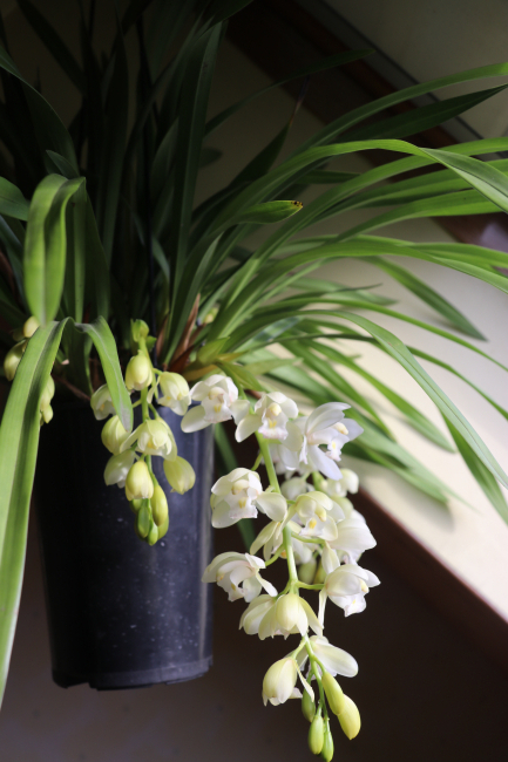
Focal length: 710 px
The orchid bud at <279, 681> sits 465 mm from the camera.
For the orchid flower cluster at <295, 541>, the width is 121 mm.
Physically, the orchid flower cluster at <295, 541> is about 271 mm in length.
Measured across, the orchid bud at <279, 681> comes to 20 mm.
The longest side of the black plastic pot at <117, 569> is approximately 258 mm.
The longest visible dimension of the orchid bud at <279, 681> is 34 mm.
